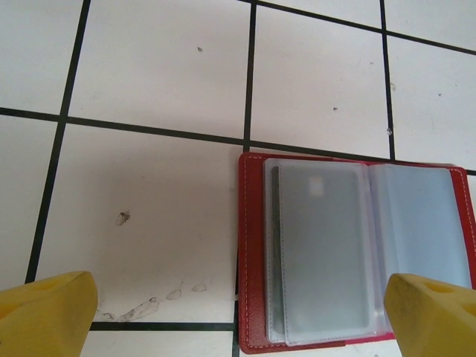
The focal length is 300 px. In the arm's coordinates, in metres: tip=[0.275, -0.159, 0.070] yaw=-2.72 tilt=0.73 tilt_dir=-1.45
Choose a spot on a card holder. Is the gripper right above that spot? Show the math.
Card holder: pixel (353, 249)
Spot straight below the gripper: (209, 272)
Error right in the image ≈ 0.082 m
Error up in the image ≈ 0.012 m
Image right, in the arm's axes = (cos(yaw), sin(yaw)) = (cos(-2.72), sin(-2.72)) = (-0.912, -0.409)
Image up, in the arm's axes = (-sin(yaw), cos(yaw)) = (0.409, -0.912)
Move = error right * image right + error up * image up = 0.082 * (-0.912, -0.409) + 0.012 * (0.409, -0.912) = (-0.070, -0.044) m
Goal = tip + move = (0.275, -0.159) + (-0.070, -0.044) = (0.205, -0.203) m
Length of the move = sqrt((-0.070)^2 + (-0.044)^2) = 0.083 m
Lined up (within 0.02 m)? 0.083 >= 0.02, so no
